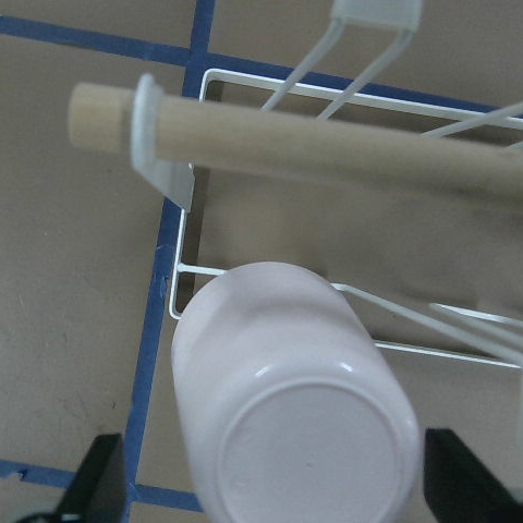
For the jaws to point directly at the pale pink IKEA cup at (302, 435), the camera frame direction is up.
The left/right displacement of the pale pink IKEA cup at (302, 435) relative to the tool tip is 5 millimetres to the right.
